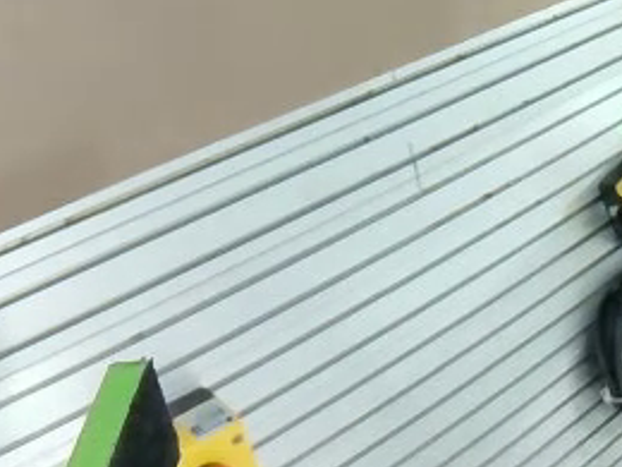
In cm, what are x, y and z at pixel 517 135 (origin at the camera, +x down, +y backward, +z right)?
(-8.1, -71.6, 17.4)

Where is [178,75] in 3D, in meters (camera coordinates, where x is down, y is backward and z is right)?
(-0.073, -0.402, -0.063)

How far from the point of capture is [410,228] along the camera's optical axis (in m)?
0.68

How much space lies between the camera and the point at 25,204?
37.6 cm

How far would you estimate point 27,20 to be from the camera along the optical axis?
1.177 ft

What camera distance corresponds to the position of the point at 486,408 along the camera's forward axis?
76.5cm

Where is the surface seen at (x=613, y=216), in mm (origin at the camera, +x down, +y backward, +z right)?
(-12, -801, 290)

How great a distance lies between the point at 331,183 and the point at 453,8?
189 mm

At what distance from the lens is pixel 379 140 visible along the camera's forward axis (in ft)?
2.12

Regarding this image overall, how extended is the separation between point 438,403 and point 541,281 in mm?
148

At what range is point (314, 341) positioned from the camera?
652 mm

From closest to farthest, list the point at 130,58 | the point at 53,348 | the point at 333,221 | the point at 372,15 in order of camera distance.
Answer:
the point at 130,58 → the point at 372,15 → the point at 53,348 → the point at 333,221

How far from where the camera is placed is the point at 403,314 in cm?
69.0

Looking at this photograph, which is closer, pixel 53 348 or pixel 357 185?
pixel 53 348

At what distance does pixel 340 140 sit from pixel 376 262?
0.10 meters

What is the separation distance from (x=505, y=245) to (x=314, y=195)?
0.20 meters

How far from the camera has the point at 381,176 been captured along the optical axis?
2.136 feet

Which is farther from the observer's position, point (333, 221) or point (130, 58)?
point (333, 221)

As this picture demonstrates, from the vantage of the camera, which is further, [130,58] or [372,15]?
[372,15]

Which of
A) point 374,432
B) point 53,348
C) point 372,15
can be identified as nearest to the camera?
point 372,15

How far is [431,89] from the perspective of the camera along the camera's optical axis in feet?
2.17

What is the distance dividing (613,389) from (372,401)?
0.28m

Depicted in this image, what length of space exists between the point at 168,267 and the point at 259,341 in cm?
9.3
